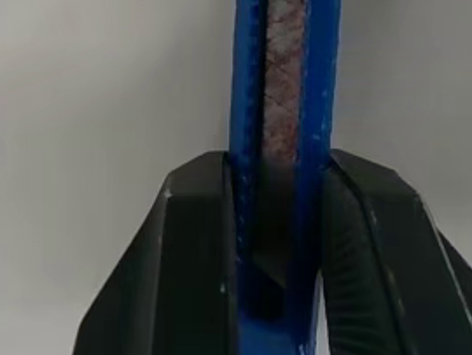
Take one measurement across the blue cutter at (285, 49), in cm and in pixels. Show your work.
Real size ≈ 1.3 cm
Opposite edges: (235, 46), (336, 53)
Apparent size = √((336 - 235)² + (53 - 46)²) = 101 px
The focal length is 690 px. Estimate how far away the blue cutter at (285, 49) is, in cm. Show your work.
Distance from the camera = focal length · real size / apparent size = 690 · 1.3 / 101 = 8.9 cm
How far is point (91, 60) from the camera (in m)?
0.105
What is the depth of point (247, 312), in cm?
9.3
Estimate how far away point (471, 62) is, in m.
0.102
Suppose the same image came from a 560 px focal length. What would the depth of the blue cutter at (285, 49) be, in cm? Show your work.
Distance from the camera = focal length · real size / apparent size = 560 · 1.3 / 101 = 7.2 cm
